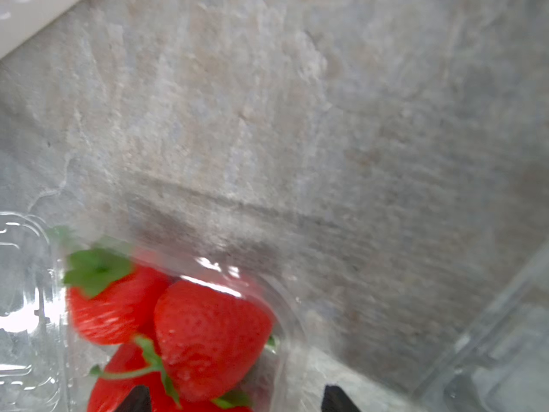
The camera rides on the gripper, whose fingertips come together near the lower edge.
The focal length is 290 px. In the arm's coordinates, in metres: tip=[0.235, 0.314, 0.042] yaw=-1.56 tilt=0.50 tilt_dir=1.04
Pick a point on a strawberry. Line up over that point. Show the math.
Strawberry: pixel (212, 328)
Where the gripper would land: (273, 351)
Gap right in the image: about -0.014 m
Gap up in the image: about 0.018 m
Image right, in the arm's axes = (cos(yaw), sin(yaw)) = (cos(-1.56), sin(-1.56)) = (0.011, -1.000)
Image up, in the arm's axes = (-sin(yaw), cos(yaw)) = (1.000, 0.011)
Move = gap right * image right + gap up * image up = -0.014 * (0.011, -1.000) + 0.018 * (1.000, 0.011) = (0.018, 0.014) m
Goal = tip + move = (0.235, 0.314) + (0.018, 0.014) = (0.253, 0.328) m
Length of the move = sqrt(0.018^2 + 0.014^2) = 0.023 m
Lined up already (within 0.02 m)? 0.023 >= 0.02, so no
